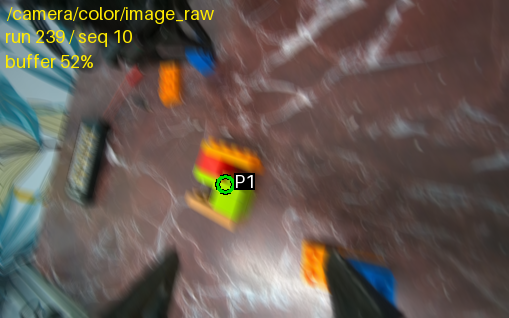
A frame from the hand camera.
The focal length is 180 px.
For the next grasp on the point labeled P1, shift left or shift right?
left
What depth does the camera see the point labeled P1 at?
approx. 18.5 cm
